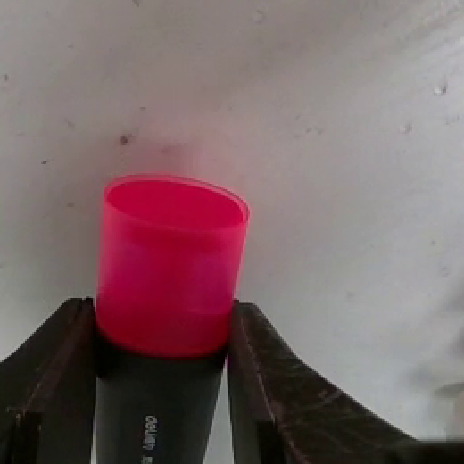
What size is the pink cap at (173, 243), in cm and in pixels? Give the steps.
Actual span ≈ 3.4 cm
Endpoints: (165, 356), (178, 177)
Span in pixels = √((178 - 165)² + (356 - 177)²) = 179 px
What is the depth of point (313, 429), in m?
0.08
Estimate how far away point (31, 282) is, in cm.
15.9
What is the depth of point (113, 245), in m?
0.13
